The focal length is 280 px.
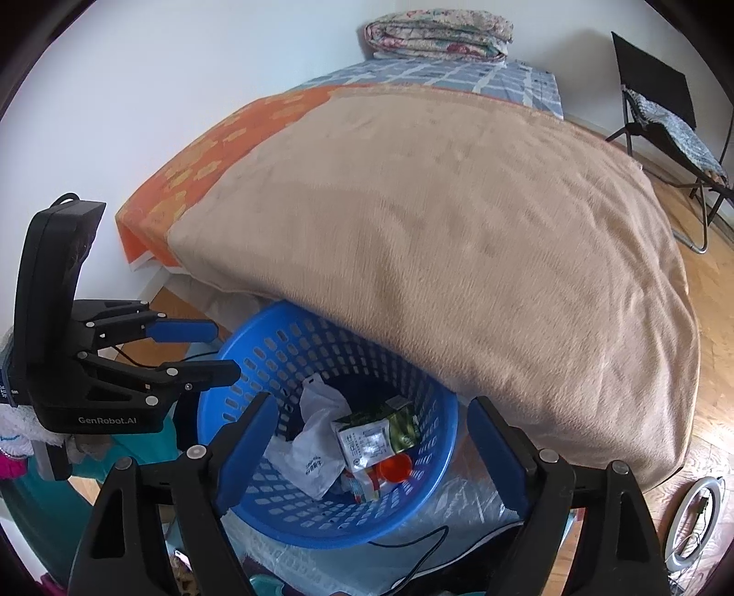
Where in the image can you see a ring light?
(697,518)

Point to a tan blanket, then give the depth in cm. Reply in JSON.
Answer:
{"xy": [459, 229], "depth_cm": 23.1}

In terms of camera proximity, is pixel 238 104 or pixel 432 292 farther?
pixel 238 104

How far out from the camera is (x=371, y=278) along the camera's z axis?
0.730 ft

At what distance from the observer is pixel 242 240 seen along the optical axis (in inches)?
10.71

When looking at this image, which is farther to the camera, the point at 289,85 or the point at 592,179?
the point at 289,85

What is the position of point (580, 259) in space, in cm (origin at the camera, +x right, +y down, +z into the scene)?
(19.2, -5.4, 20.2)

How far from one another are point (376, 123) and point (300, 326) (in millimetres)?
331

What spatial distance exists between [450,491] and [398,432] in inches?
6.53

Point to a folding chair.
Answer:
(665, 115)

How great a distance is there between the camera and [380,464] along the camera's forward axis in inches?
13.81

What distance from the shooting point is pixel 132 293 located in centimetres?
67.4

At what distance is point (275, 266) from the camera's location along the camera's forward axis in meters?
0.248

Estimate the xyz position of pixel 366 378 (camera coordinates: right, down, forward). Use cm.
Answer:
(-0.5, 9.4, 44.4)

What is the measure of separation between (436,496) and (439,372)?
316 millimetres

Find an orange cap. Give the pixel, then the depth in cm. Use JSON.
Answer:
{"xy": [395, 468], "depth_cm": 35.1}

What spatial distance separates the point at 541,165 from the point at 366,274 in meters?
0.278

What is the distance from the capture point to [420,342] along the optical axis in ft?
0.636

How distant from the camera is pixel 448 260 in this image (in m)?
0.218

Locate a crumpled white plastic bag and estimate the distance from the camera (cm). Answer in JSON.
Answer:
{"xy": [312, 454], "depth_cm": 32.8}

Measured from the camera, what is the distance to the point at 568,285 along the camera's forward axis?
19.3 cm

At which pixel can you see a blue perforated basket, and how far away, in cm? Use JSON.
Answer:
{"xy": [257, 367], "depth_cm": 32.7}

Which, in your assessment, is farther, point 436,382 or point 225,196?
point 225,196
